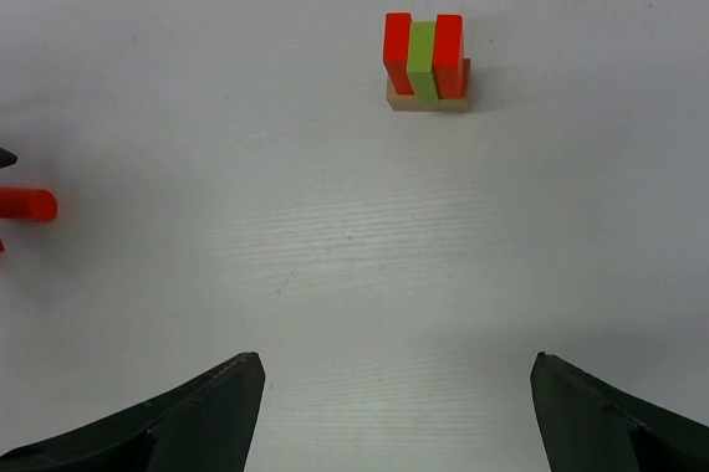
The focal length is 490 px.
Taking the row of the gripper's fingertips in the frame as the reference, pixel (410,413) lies below it.
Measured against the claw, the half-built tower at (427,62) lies right.
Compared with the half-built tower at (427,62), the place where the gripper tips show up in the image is lower.
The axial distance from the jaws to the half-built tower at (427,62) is 166mm.
